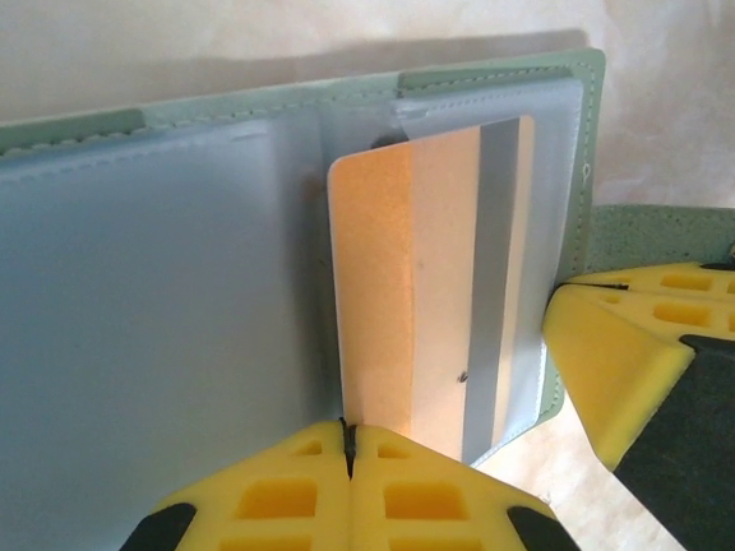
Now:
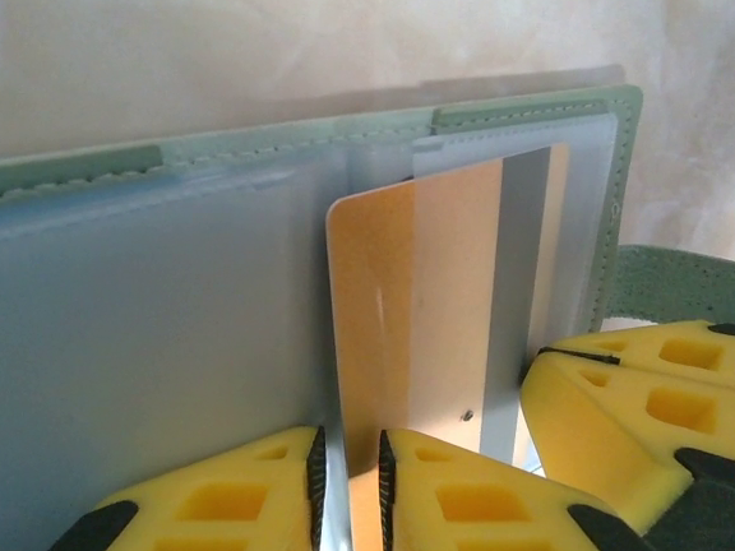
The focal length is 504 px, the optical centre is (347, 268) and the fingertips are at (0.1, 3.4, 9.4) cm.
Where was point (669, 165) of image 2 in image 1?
[626, 143]
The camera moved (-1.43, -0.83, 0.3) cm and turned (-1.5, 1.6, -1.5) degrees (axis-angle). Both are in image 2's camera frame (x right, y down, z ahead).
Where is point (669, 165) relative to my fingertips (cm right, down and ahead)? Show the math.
Match in image 1: (626, 143)
Lens distortion: small
Corrected for the turn = (626, 143) rotated by (1.5, -1.6, 1.5) degrees = (613, 138)
Shift in x = 613 − 669 = -56 px
Pixels from centre = 613 − 347 = 266 px
Depth = (focal length × move right − pixels from centre × move ahead) / shift = (504 × (-1.43) − 266 × 0.3) / (-56) = (-720.72 − 79.8) / (-56) = -800.52 / (-56) = 14.3 cm
Right of the camera ≈ 9.3 cm
Down from the camera ≈ -3.0 cm
From the fingertips = (right, down, depth) − fingertips = (9.3, -3.0, 14.3) − (0.1, 3.4, 9.4) = (9.2, -6.4, 4.9) cm
If I closed now, would that point be between the fingertips? no
